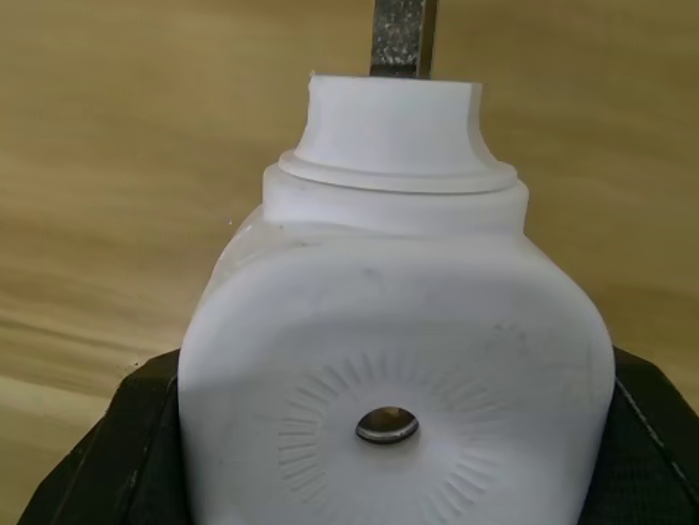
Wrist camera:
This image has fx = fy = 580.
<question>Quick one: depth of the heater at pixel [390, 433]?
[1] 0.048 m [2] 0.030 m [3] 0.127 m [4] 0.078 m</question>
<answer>4</answer>
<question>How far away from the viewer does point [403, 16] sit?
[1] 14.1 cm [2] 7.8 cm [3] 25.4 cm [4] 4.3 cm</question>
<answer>2</answer>
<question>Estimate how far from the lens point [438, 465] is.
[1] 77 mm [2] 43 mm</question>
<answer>1</answer>
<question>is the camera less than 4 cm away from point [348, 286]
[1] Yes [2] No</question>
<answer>2</answer>
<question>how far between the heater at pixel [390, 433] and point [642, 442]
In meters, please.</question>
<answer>0.031 m.</answer>
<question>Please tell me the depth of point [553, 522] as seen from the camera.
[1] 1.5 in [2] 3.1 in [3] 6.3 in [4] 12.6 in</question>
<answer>2</answer>
